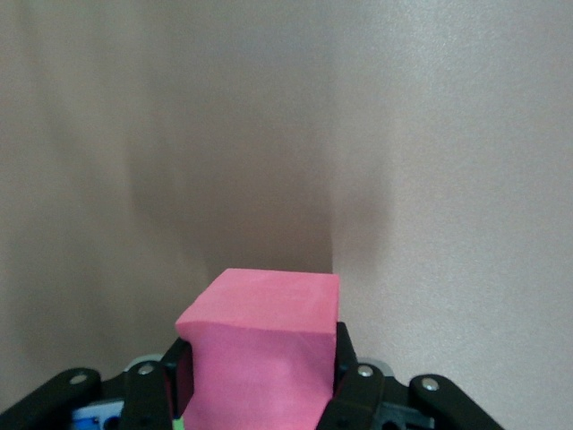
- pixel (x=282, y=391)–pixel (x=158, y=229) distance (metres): 0.13
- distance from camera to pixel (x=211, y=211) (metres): 0.20
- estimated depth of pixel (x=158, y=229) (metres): 0.21
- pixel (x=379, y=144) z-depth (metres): 0.18
